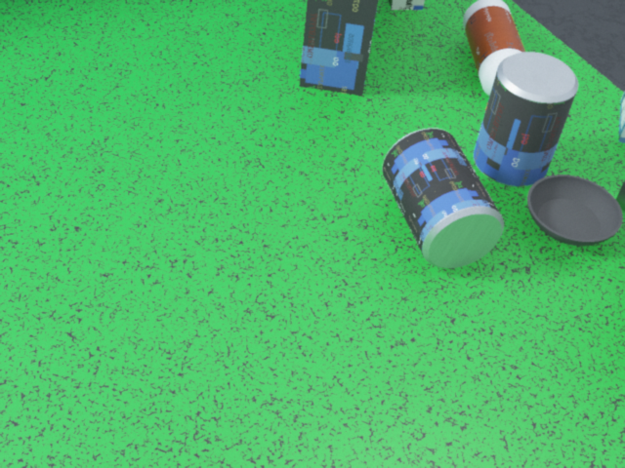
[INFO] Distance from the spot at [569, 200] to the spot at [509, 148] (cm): 8.2
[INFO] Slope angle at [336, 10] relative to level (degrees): 90
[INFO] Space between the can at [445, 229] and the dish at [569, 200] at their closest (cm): 4.9
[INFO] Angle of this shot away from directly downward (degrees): 44
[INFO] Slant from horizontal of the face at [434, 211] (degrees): 47
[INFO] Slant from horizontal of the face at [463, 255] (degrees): 90
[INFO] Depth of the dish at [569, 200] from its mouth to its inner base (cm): 1.8
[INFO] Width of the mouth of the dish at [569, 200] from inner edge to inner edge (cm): 8.2
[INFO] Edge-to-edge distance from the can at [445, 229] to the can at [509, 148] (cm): 3.5
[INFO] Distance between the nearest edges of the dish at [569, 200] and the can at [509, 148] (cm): 0.8
